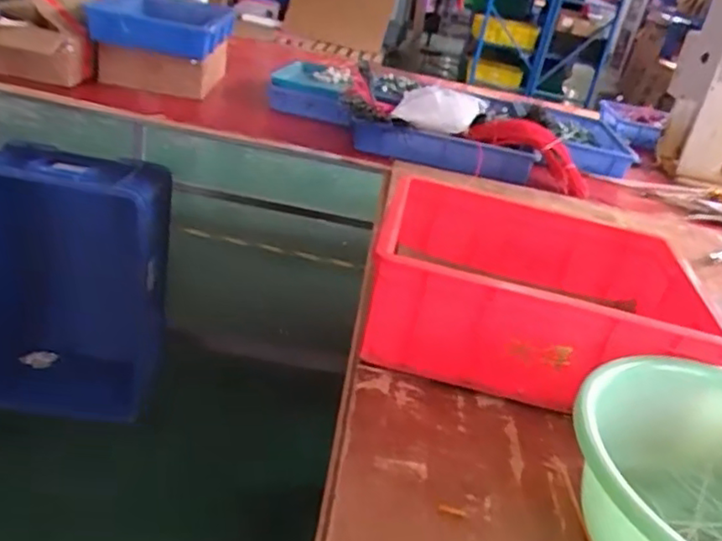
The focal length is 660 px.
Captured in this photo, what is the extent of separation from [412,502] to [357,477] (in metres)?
0.05

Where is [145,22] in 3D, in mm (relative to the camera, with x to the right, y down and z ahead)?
(-413, -477, 1288)

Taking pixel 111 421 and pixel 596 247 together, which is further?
pixel 111 421

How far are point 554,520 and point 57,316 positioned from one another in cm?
130.2

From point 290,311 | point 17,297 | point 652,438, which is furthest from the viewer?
point 290,311

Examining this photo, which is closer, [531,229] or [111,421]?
[531,229]

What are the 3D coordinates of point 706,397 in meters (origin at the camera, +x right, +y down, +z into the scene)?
(0.354, 0.130, 0.668)

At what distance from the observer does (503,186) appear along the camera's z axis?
1.41m

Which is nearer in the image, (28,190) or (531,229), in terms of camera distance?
(531,229)

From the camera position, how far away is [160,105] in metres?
1.44

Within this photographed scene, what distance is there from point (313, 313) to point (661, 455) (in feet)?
4.89

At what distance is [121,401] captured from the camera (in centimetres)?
164.2

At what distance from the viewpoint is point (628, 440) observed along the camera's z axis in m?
0.68

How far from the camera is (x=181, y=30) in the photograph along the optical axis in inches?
51.09

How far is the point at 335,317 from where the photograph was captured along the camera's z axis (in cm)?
207.7

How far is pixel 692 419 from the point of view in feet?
2.20

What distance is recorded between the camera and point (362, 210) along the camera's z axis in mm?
2807

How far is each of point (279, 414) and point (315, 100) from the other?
2.569 ft

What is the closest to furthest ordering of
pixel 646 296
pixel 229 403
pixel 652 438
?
pixel 652 438 → pixel 646 296 → pixel 229 403

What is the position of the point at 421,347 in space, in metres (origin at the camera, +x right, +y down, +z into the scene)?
(0.068, 0.087, 0.742)

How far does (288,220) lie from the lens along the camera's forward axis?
254.4 cm

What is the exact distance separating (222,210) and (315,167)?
0.59 m

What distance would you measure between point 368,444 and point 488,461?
4.93 inches
